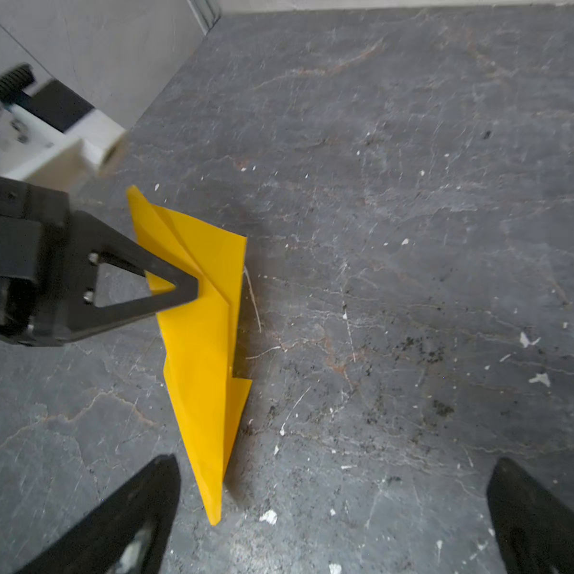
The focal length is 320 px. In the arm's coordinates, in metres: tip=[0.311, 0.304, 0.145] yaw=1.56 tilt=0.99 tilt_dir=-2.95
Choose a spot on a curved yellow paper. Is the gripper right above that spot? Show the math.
Curved yellow paper: at (195, 246)
Going straight down, the gripper lands at: (391, 469)
Offset right in the image ≈ -0.135 m
Offset up in the image ≈ 0.150 m
Image right, in the arm's axes = (cos(yaw), sin(yaw)) = (cos(1.56), sin(1.56)) = (0.011, 1.000)
Image up, in the arm's axes = (-sin(yaw), cos(yaw)) = (-1.000, 0.011)
Move = offset right * image right + offset up * image up = -0.135 * (0.011, 1.000) + 0.150 * (-1.000, 0.011) = (-0.151, -0.133) m
Target = tip + move = (0.311, 0.304) + (-0.151, -0.133) = (0.160, 0.171) m
Distance to move = sqrt((-0.151)^2 + (-0.133)^2) = 0.201 m
Lined up (within 0.02 m)? 0.201 >= 0.02, so no
